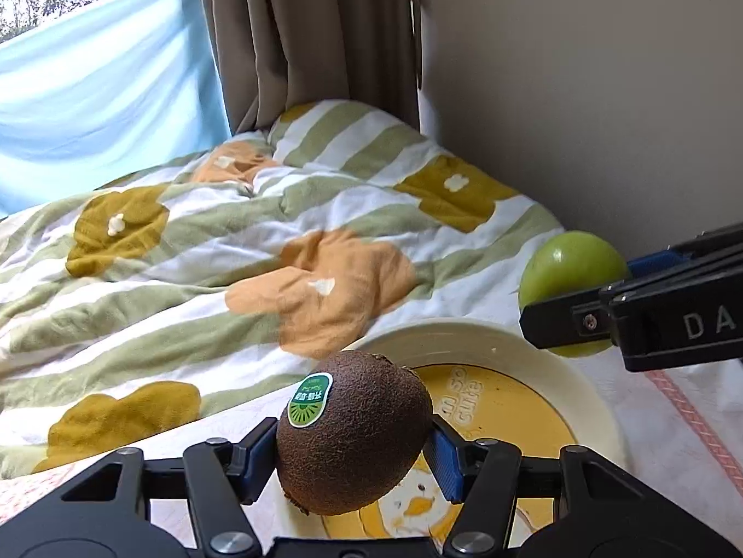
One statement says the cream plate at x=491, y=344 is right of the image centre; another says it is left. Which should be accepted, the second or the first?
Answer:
The first
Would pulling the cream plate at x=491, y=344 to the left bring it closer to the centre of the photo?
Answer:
Yes
